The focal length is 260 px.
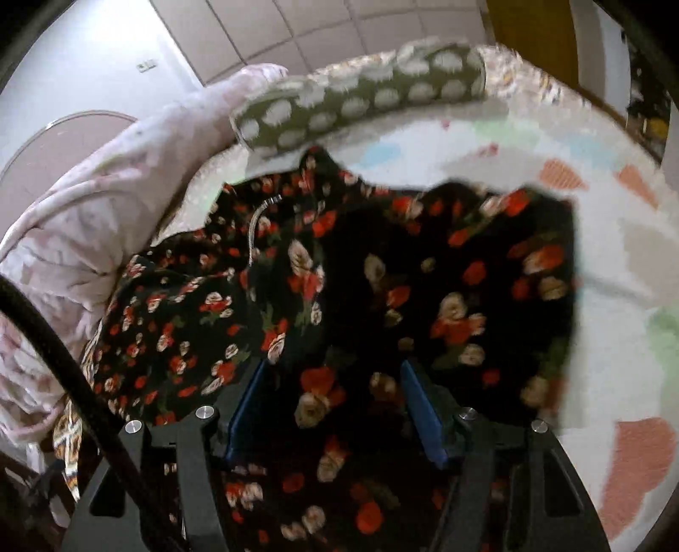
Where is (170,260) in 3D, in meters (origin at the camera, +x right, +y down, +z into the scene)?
(-0.220, -0.043, 0.300)

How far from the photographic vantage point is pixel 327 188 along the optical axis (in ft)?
0.749

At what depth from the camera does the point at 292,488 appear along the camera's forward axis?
101mm

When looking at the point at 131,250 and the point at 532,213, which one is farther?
the point at 131,250

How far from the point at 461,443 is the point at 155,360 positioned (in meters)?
0.226

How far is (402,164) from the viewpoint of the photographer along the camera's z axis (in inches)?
9.91

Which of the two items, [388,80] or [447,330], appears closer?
[447,330]

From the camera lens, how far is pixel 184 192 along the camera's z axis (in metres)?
0.479

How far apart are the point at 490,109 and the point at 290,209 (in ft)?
1.107

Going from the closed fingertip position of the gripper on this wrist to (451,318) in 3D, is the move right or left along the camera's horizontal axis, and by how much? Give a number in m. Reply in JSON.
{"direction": "right", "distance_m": 0.056}

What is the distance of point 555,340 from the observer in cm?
7.7

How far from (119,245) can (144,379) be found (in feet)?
1.124

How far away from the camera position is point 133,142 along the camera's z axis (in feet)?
1.061

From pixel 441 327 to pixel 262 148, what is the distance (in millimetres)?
367

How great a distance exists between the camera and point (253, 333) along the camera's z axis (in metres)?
0.175

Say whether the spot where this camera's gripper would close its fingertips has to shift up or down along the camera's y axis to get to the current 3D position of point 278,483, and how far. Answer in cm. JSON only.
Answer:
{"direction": "down", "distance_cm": 6.1}

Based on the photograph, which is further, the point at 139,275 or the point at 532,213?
the point at 139,275

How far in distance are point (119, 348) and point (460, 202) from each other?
32.6cm

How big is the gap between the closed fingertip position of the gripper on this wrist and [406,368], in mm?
39

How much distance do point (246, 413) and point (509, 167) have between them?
0.291 metres

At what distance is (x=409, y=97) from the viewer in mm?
287

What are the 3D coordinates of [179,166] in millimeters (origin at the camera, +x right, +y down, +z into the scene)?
(-322, -260, 426)

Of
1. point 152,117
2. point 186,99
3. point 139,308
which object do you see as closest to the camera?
point 139,308

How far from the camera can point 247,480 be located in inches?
4.43

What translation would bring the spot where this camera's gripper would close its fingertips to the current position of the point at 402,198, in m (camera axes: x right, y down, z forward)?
(0.047, -0.103, 0.044)

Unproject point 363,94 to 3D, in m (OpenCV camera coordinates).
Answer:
(0.041, -0.277, 0.287)

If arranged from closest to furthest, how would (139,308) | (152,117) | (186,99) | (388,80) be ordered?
(139,308) → (388,80) → (152,117) → (186,99)
